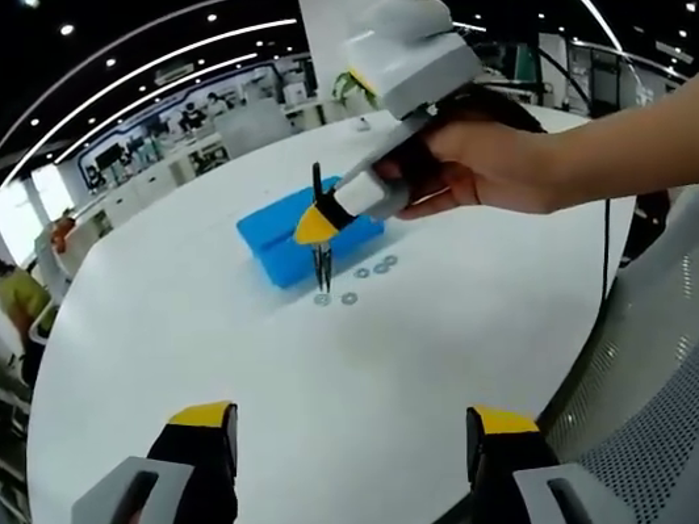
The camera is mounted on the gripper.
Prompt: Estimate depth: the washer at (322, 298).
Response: The camera is 11.2 in from the washer at (322, 298).

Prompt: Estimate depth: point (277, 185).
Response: The camera is 23.3 in from point (277, 185).

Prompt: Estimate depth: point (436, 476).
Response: The camera is 5.2 in from point (436, 476).

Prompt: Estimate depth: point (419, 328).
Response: The camera is 9.1 in from point (419, 328).

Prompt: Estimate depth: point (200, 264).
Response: The camera is 15.7 in from point (200, 264).

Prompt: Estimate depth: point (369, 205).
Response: The camera is 6.5 in from point (369, 205).

